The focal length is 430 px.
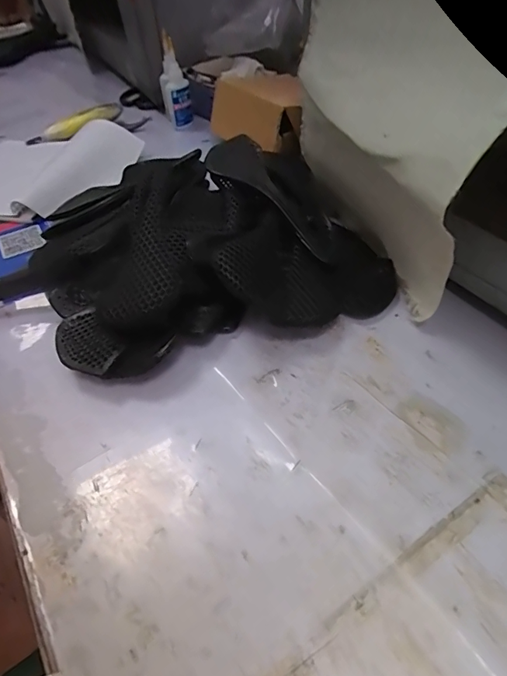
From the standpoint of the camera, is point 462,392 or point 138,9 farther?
point 138,9

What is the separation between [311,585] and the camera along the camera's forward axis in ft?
0.960

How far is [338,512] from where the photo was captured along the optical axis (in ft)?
1.061

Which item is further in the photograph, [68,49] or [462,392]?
[68,49]

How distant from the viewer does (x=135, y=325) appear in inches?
15.51

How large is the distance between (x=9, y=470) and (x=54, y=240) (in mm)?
290

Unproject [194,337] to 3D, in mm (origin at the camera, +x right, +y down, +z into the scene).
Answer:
(-60, 0, 430)

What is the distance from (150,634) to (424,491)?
0.715 ft

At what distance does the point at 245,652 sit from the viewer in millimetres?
271

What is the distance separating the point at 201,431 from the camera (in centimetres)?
37.7

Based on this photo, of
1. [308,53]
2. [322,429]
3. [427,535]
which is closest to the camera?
[427,535]

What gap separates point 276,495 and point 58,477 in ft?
0.598

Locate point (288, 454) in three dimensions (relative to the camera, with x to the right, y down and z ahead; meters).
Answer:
(0.029, 0.097, 0.354)

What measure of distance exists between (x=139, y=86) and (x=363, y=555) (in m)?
0.858

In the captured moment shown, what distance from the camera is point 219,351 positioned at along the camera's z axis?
43.4 cm

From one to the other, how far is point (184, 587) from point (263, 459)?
0.357ft

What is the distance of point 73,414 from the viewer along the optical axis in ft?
1.309

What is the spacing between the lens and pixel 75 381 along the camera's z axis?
1.369ft

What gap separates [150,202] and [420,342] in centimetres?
31.3

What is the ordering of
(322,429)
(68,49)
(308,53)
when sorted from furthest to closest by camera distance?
(68,49), (308,53), (322,429)

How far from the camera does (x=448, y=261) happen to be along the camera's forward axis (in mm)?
370

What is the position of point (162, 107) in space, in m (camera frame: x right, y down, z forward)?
(-0.168, -0.425, 0.789)
